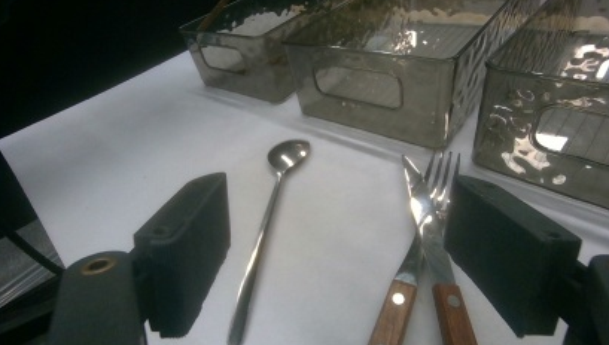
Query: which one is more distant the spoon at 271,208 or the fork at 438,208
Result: the spoon
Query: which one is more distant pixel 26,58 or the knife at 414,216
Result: pixel 26,58
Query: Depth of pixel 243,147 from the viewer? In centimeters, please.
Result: roughly 31.3 centimeters
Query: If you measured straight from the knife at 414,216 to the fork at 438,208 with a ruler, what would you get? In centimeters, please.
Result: roughly 1.7 centimeters
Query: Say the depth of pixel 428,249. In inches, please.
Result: roughly 7.3 inches
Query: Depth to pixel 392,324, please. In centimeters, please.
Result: roughly 15.3 centimeters
